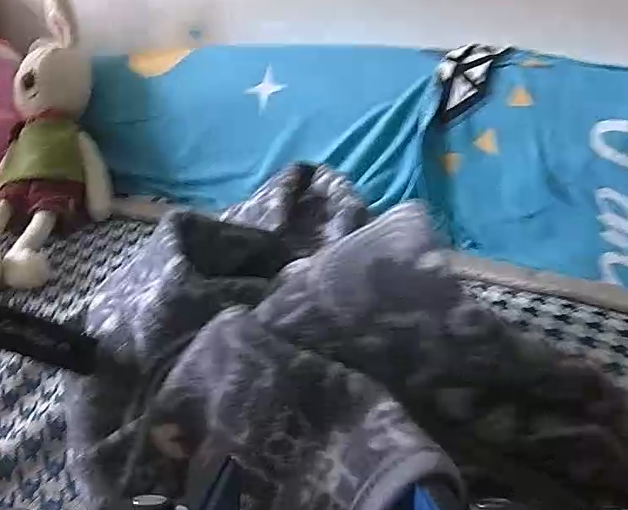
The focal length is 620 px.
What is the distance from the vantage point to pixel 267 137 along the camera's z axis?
60.6 cm

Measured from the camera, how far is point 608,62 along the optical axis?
19.35 inches

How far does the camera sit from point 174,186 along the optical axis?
2.217 ft

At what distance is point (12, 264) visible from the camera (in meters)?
0.55

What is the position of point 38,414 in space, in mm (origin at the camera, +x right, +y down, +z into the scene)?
(-184, 103, 389)

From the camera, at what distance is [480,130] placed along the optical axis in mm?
495

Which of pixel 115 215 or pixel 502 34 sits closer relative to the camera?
pixel 502 34

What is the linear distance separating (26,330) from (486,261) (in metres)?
0.36

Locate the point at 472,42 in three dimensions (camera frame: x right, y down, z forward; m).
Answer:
(0.145, -0.198, 0.557)

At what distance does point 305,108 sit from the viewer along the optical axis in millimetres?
582

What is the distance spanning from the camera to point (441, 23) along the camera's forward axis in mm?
565

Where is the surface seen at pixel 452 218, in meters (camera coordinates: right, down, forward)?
(0.113, -0.031, 0.514)

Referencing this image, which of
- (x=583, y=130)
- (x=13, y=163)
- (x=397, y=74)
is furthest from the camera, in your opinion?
(x=13, y=163)

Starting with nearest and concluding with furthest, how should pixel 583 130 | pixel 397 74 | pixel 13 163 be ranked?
1. pixel 583 130
2. pixel 397 74
3. pixel 13 163

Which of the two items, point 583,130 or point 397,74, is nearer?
point 583,130

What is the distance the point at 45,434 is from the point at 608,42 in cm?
52.6

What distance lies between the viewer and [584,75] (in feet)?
1.50

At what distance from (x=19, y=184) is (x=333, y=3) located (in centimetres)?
37.4

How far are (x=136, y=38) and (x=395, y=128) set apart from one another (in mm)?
424

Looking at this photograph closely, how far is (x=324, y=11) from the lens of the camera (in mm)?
625

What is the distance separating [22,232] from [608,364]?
55.7 cm

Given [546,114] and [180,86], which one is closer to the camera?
[546,114]

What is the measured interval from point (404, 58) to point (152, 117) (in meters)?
0.29
